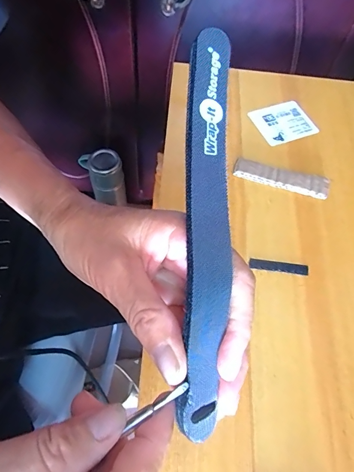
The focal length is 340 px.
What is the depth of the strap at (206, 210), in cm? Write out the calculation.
Endpoints: (216, 28), (198, 444)
Physical span: about 19.9 cm
Apparent span = sqrt((216 - 198)^2 + (444 - 28)^2) = 416 px
Depth = focal length * physical span / apparent span = 340 * 19.9 / 416 = 16.3 cm
